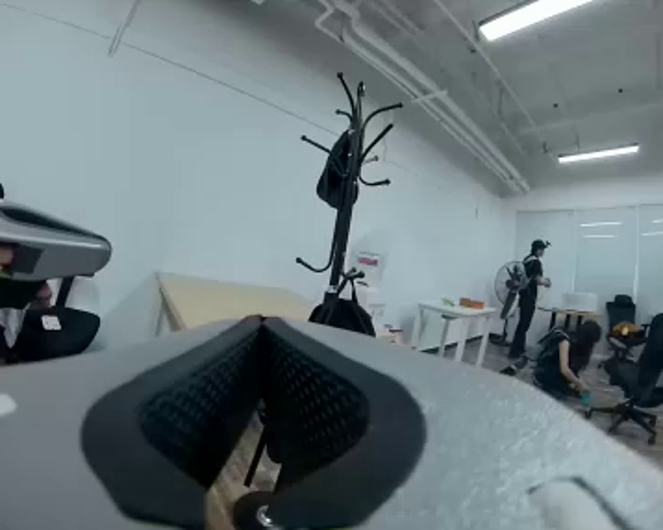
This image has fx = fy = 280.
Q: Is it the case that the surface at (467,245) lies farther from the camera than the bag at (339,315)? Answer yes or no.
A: Yes
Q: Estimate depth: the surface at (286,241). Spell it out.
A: Seven feet
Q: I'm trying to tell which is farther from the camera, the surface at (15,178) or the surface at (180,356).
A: The surface at (15,178)
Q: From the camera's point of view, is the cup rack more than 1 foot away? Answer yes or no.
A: Not in frame
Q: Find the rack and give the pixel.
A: (350,180)
